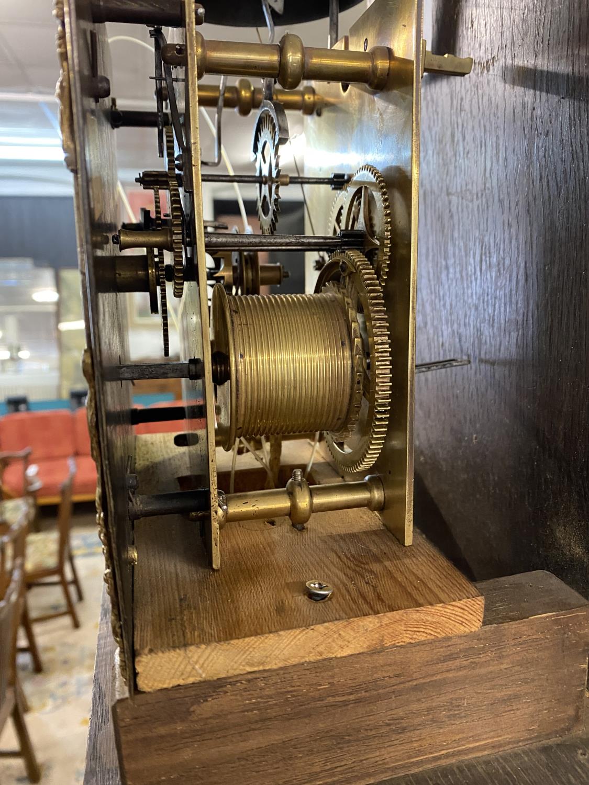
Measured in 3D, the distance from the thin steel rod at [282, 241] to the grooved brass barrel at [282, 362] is 4.5 cm.
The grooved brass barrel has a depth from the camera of 27.0 cm.
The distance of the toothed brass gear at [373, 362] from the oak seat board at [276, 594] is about 8.4 cm.
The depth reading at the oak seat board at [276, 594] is 25.1 cm.
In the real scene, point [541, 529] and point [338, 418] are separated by 9.2 cm, point to point.
